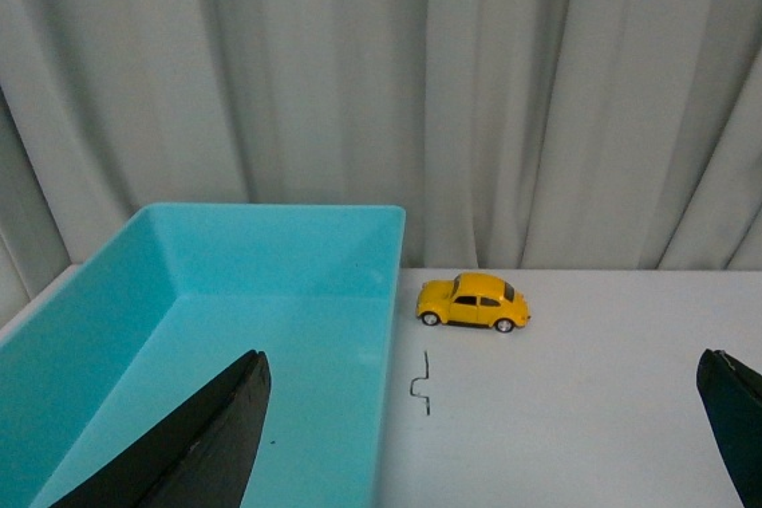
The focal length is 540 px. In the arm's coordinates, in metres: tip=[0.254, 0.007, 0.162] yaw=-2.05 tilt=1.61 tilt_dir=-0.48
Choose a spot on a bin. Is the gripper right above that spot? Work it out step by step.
Bin: pixel (201, 357)
Where the gripper would land: below the picture
Error right in the picture ~ -0.201 m
Error up in the picture ~ 0.288 m
Picture right, in the arm's axes = (cos(yaw), sin(yaw)) = (cos(-2.05), sin(-2.05)) = (-0.461, -0.887)
Picture up, in the arm's axes = (-sin(yaw), cos(yaw)) = (0.887, -0.461)
Move = error right * picture right + error up * picture up = -0.201 * (-0.461, -0.887) + 0.288 * (0.887, -0.461) = (0.348, 0.046) m
Goal = tip + move = (0.254, 0.007) + (0.348, 0.046) = (0.602, 0.053) m
Distance to move = sqrt(0.348**2 + 0.046**2) = 0.351 m
Lined up (within 0.02 m)? 0.351 >= 0.02, so no
